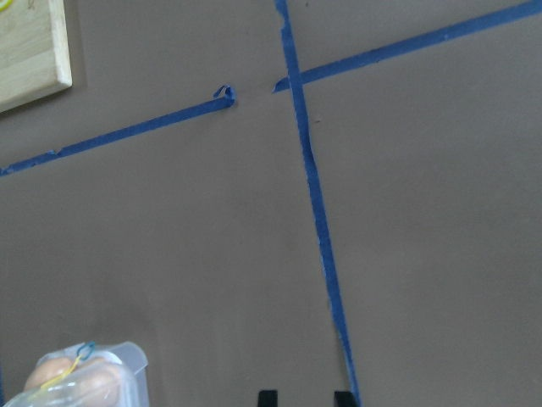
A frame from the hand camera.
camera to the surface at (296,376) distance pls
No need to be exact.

12 in

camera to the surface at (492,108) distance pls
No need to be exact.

11 in

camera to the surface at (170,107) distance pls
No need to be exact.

14 in

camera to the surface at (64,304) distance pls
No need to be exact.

16 in

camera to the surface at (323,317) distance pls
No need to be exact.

12 in

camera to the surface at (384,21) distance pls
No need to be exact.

12 in

